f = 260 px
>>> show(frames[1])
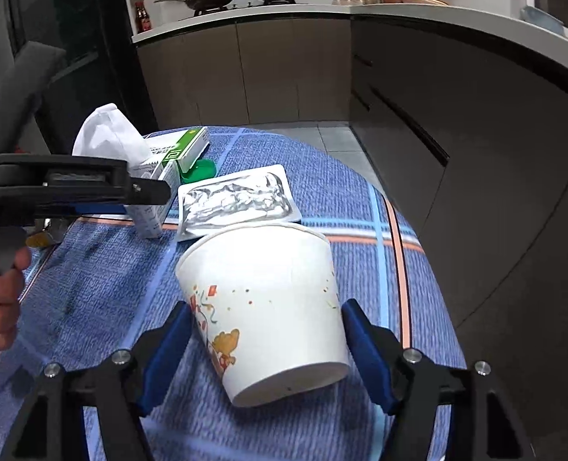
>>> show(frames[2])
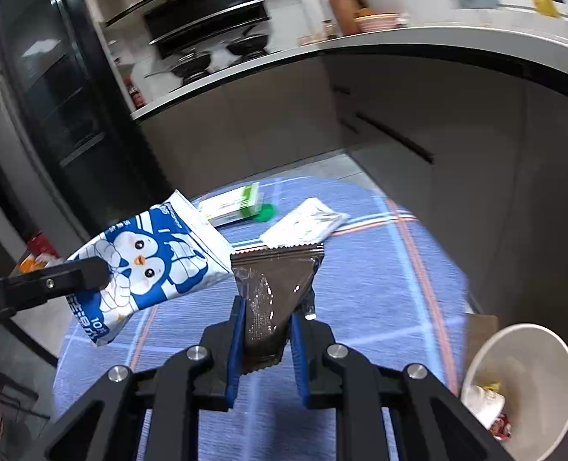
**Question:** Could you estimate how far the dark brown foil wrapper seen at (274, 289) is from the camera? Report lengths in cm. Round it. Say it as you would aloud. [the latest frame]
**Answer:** Eleven centimetres.

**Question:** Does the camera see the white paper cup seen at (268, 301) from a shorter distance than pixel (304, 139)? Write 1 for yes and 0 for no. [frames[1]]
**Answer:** 1

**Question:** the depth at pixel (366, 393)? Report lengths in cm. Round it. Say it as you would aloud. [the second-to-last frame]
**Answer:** Eleven centimetres.

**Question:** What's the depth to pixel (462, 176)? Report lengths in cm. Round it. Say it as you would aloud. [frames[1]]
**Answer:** Fifty-two centimetres.

